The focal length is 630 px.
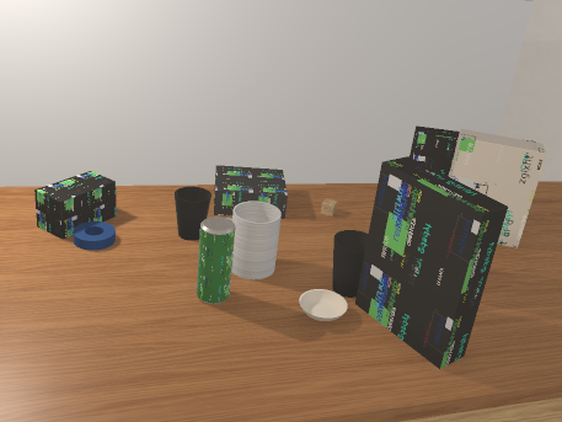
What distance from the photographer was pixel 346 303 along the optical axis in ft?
3.314

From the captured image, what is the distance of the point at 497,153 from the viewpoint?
1209 mm

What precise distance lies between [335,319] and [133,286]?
330mm

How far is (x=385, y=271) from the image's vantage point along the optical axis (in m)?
0.970

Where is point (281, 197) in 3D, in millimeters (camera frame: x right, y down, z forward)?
(0, -27, 1268)

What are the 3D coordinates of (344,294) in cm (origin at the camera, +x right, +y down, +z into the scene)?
(10.9, 14.2, 106.0)

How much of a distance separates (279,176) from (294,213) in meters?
0.088

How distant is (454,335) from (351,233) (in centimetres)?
26.1

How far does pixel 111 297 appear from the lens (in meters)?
0.999

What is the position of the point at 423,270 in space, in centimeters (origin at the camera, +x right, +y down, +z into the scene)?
(20.8, 8.6, 90.3)

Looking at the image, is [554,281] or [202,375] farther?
[554,281]

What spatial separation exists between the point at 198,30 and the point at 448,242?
0.983 metres

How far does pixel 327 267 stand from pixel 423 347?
26.4 centimetres

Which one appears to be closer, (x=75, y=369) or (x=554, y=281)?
(x=75, y=369)

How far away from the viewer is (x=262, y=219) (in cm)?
111.6

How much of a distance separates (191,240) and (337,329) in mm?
347

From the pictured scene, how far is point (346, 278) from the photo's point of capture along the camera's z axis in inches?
41.00

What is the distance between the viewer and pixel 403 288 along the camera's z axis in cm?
94.4

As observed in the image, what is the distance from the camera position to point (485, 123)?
192.8cm

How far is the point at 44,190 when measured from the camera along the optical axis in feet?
3.717
